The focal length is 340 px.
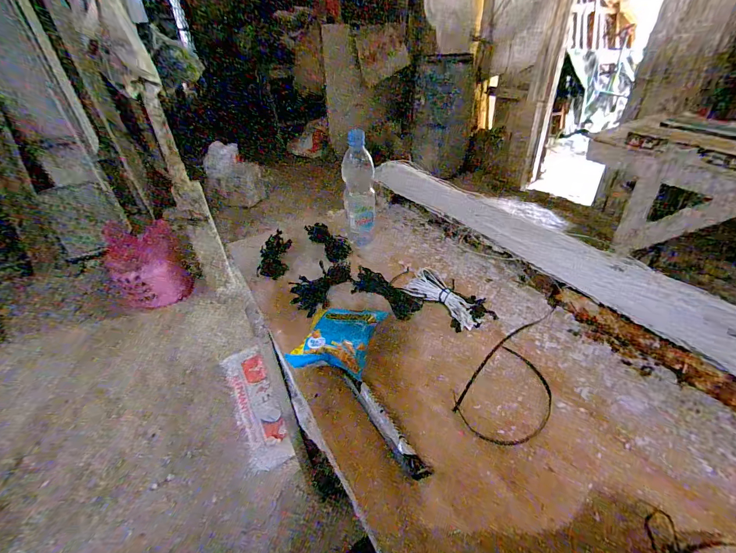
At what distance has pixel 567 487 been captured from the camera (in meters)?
0.371

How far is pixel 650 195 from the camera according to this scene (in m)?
1.205

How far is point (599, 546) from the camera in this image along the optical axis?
33.0cm

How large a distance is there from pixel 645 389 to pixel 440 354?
10.68 inches

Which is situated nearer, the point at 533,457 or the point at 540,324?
the point at 533,457

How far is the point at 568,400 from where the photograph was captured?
0.451m

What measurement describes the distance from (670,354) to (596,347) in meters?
0.083

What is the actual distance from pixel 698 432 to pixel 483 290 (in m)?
0.332

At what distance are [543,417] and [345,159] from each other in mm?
550

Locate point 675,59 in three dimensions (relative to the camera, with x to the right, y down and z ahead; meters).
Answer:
(1.551, -1.091, 1.710)

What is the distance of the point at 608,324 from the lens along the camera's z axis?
1.702ft

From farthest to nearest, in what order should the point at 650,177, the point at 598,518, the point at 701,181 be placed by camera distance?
the point at 650,177
the point at 701,181
the point at 598,518

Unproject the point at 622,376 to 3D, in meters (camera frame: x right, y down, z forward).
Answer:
(0.357, 0.140, 0.475)

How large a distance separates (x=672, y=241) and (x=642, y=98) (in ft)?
4.067

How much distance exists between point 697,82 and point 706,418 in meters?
1.903

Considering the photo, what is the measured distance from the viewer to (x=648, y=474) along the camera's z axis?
37.6 cm

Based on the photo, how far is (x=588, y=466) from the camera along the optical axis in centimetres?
38.6

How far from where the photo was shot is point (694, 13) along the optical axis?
5.263 feet

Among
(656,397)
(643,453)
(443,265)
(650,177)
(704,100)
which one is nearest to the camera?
(643,453)

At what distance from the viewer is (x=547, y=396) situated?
457mm

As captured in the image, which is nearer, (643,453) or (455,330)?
(643,453)

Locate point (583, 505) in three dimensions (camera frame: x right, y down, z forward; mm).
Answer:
(227, 241, 357)

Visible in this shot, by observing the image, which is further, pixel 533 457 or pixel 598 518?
pixel 533 457
